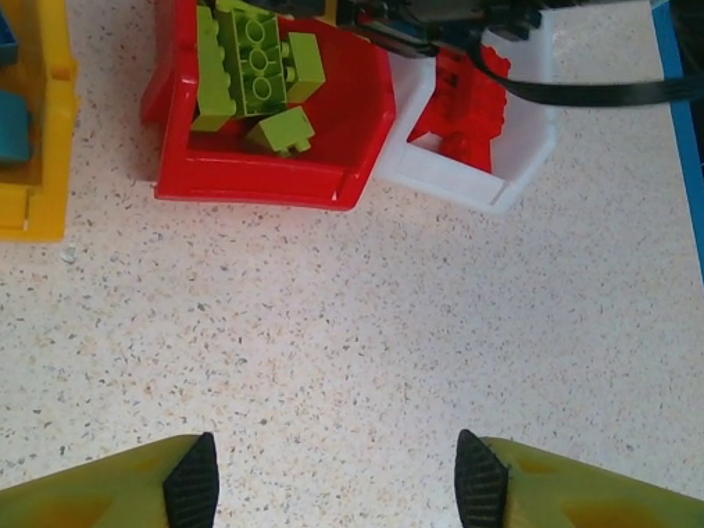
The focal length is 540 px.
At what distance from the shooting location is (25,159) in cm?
24.4

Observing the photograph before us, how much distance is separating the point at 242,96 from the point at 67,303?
14.3 cm

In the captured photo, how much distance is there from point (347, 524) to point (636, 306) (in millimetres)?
370

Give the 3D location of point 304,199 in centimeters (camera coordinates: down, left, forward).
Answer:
(-3.7, 2.8, 31.3)

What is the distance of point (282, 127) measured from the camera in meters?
0.31

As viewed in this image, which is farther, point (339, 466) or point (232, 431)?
point (339, 466)

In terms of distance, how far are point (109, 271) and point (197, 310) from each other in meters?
0.05

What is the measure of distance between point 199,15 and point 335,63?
0.279 ft

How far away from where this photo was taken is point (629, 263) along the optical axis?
0.54 metres

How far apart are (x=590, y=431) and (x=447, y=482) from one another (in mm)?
165

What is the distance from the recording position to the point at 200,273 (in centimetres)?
30.2

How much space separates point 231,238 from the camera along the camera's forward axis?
1.038 ft

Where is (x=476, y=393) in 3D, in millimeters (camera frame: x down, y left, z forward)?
(95, -91, 399)

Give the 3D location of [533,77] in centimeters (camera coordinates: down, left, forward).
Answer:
(-13.4, -13.0, 39.2)

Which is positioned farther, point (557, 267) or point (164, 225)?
point (557, 267)

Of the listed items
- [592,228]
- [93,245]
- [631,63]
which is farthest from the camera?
[631,63]

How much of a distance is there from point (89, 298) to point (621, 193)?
509 mm

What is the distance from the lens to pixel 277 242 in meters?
0.33

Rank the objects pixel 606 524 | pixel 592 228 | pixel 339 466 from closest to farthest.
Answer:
pixel 606 524 → pixel 339 466 → pixel 592 228

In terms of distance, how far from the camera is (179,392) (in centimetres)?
28.3

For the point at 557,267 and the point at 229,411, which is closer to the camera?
the point at 229,411

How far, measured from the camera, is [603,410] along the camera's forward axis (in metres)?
0.48

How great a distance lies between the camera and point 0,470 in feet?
0.77
